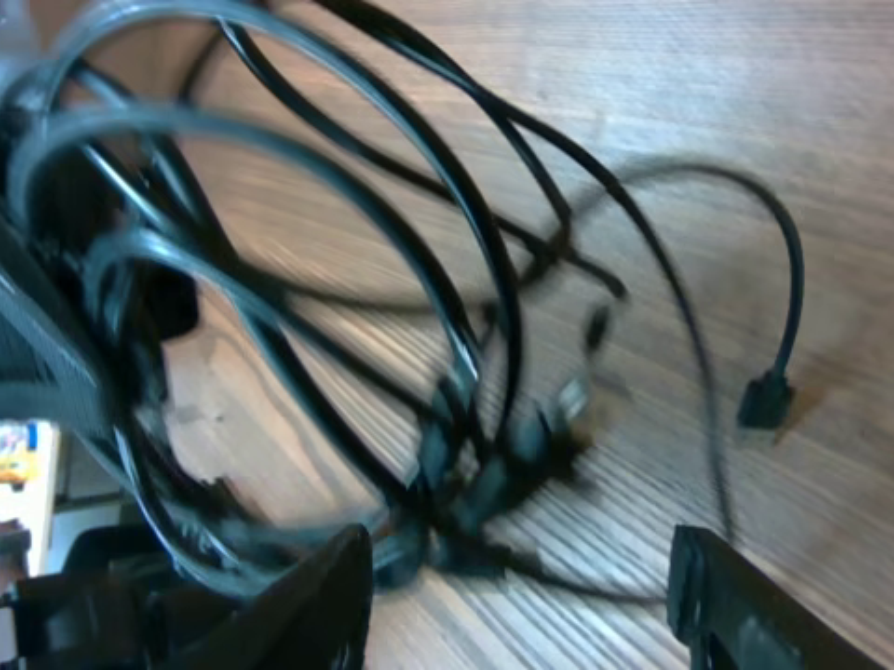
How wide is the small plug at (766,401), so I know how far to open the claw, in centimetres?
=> approx. 1.5cm
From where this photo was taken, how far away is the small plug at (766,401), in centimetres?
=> approx. 21.2cm
